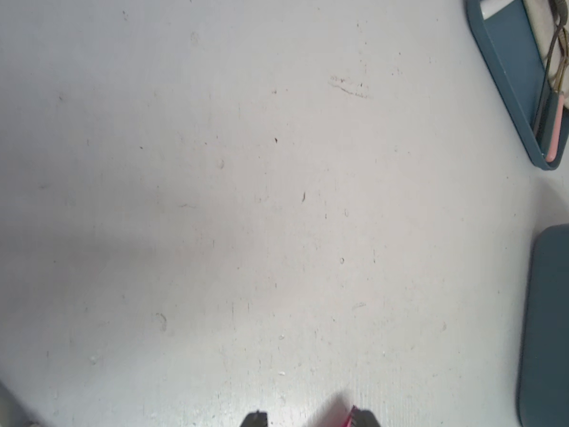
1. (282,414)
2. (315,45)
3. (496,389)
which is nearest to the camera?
(282,414)

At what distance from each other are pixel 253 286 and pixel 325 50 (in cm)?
15.5

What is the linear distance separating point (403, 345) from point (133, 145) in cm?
22.3

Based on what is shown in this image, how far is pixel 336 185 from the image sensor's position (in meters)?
0.216

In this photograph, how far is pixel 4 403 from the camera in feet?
0.377

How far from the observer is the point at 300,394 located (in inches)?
7.31

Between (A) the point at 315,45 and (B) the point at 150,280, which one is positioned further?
(A) the point at 315,45

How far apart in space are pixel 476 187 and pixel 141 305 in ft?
1.032

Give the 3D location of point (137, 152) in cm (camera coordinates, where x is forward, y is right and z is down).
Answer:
(14.9, -6.8, -2.6)

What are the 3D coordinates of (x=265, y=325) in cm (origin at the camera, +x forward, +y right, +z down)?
(17.7, -1.1, 5.9)

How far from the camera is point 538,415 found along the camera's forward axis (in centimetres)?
30.8

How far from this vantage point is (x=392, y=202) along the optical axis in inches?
9.75

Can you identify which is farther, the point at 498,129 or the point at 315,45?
the point at 498,129

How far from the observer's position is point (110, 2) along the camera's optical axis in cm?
14.8

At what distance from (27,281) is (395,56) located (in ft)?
0.906

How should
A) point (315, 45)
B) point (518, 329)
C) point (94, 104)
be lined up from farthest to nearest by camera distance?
point (518, 329) → point (315, 45) → point (94, 104)

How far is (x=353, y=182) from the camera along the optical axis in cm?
22.6

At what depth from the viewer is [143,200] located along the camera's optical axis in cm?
14.9

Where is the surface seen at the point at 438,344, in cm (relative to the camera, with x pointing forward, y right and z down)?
(26.7, 12.8, 10.3)

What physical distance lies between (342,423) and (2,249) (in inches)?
7.96

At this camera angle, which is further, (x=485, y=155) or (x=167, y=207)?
(x=485, y=155)

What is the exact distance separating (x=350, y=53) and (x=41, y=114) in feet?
0.633

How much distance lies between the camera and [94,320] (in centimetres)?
13.3
